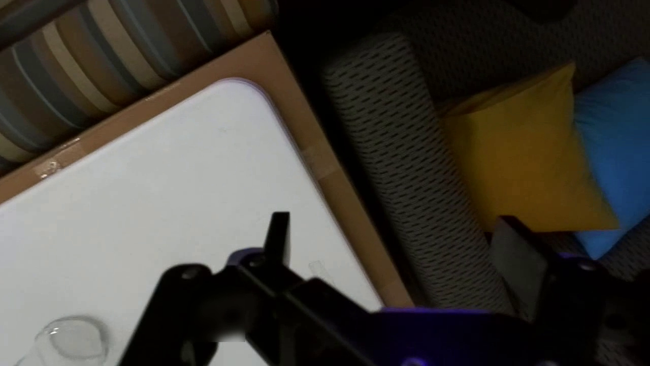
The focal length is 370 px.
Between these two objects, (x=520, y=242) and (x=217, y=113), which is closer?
(x=520, y=242)

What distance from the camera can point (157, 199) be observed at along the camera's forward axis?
46.8cm

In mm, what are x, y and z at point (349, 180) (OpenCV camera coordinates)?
(33, -6, 534)

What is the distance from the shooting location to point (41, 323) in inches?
19.79

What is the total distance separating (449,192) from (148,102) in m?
0.438

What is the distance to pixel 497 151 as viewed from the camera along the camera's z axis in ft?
1.958

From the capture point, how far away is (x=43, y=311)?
498 millimetres

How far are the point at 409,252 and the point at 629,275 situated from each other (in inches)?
18.47

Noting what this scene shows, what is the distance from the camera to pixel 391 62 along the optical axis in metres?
0.503

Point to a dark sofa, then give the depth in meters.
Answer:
(406,153), 0.538 meters

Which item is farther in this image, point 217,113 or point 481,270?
point 481,270

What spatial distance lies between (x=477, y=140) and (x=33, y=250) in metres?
0.644

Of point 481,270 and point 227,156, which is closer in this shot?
point 227,156

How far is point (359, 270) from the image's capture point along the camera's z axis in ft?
1.736

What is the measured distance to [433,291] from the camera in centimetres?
62.9

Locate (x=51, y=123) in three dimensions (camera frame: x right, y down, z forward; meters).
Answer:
(-0.357, -0.080, 0.483)

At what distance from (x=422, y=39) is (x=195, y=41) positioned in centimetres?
39.2

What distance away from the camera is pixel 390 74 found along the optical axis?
1.659 feet
